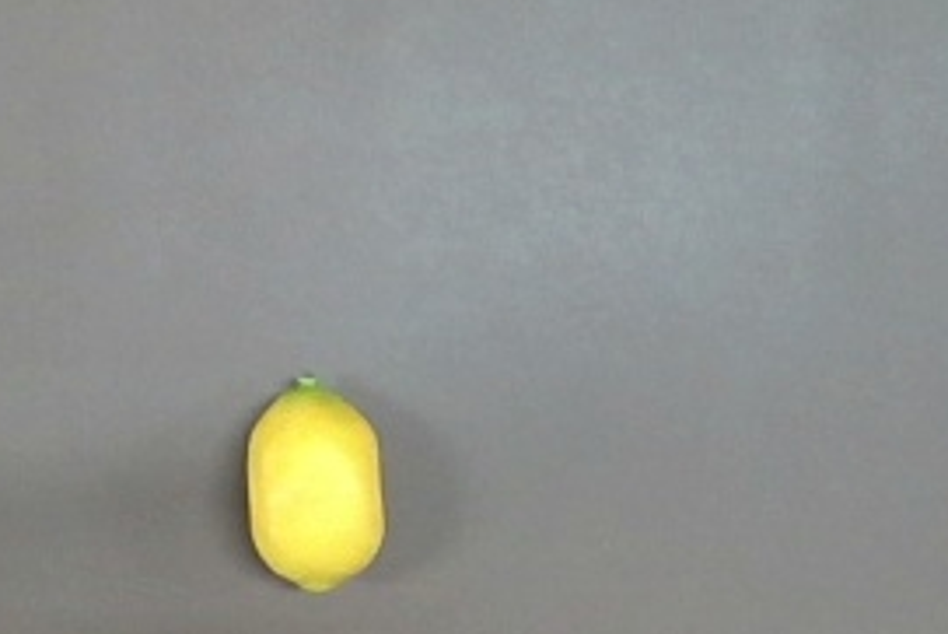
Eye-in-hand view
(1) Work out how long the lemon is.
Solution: approximately 9 cm
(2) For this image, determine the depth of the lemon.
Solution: approximately 56 cm
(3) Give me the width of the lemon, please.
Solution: approximately 6 cm
